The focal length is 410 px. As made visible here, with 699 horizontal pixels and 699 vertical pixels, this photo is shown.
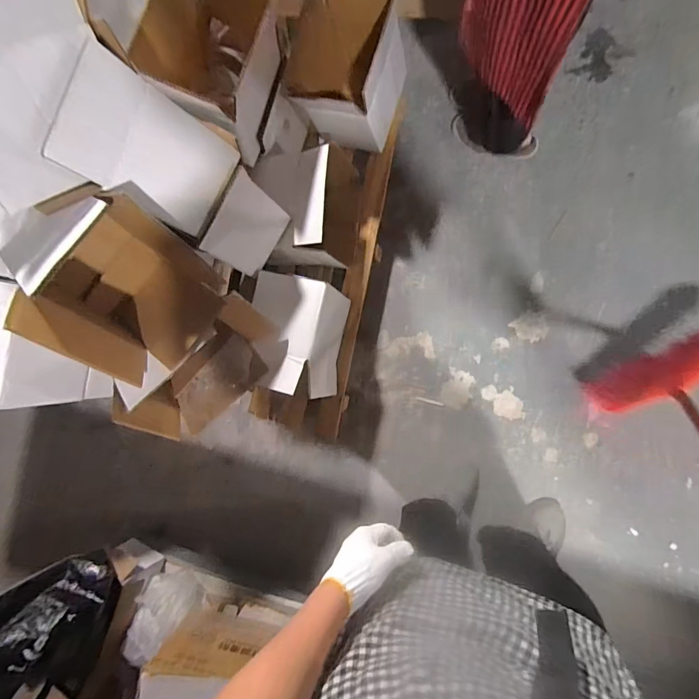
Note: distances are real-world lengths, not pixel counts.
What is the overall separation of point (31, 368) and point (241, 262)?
43.9cm

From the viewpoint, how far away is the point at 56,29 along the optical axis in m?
0.529

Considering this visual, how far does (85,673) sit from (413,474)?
3.237 ft

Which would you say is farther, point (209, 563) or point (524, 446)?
point (209, 563)

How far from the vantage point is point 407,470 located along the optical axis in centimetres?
114.0

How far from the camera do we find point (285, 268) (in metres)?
1.146

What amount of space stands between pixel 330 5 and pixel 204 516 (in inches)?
59.95

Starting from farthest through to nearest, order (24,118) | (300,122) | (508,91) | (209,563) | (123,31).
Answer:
(209,563) > (300,122) > (123,31) > (508,91) > (24,118)

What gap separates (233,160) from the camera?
0.724 meters

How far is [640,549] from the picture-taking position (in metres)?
1.018

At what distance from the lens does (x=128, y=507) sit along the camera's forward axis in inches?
54.90

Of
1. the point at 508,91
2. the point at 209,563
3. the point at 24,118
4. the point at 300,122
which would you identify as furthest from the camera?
the point at 209,563

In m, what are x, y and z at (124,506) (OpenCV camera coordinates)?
(-0.784, 0.546, 1.416)

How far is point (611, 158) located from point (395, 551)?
1105 mm

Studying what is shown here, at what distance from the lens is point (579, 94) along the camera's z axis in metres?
1.123

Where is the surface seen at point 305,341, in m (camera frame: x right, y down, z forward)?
(-0.095, -0.018, 0.882)

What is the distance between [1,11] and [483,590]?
3.069 ft

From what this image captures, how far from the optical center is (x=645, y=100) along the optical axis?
104.1 cm

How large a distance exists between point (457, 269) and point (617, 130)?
0.527m

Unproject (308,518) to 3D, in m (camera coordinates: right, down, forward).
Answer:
(-0.125, 0.514, 1.242)

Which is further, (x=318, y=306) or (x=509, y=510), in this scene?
(x=509, y=510)

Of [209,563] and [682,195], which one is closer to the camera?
[682,195]

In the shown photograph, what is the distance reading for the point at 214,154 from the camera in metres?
0.693
